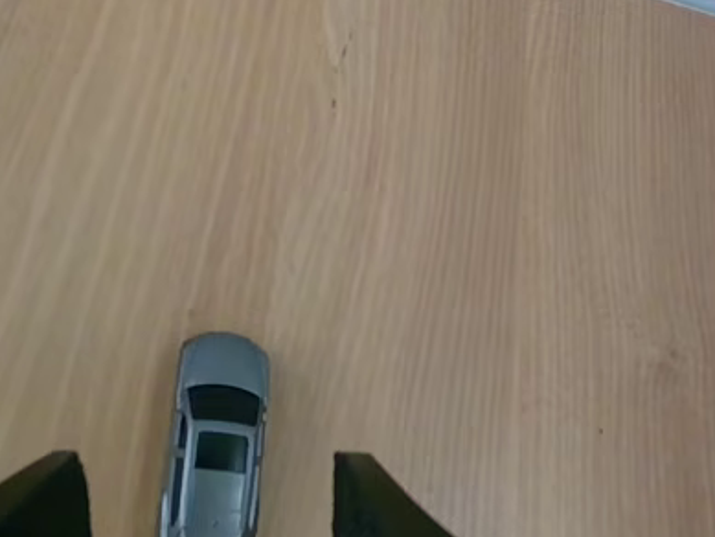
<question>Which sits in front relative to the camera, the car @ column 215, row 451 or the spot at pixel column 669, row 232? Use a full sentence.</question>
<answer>Looking at the car @ column 215, row 451 and the spot at pixel column 669, row 232, the camera sits closer to the car @ column 215, row 451.</answer>
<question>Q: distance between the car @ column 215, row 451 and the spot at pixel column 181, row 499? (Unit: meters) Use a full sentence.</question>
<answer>The vector from the car @ column 215, row 451 to the spot at pixel column 181, row 499 has a length of 0.015 meters.</answer>
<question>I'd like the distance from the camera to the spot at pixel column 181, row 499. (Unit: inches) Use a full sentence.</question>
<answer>Relative to the camera, the spot at pixel column 181, row 499 sits at a depth of 7.0 inches.</answer>
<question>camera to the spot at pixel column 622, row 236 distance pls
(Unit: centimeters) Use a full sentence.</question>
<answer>The spot at pixel column 622, row 236 lies at roughly 27.6 centimeters from the camera.</answer>
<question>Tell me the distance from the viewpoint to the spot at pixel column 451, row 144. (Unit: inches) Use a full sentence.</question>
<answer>The spot at pixel column 451, row 144 sits 10.6 inches from the camera.</answer>
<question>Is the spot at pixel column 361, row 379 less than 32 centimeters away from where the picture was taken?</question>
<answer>yep</answer>
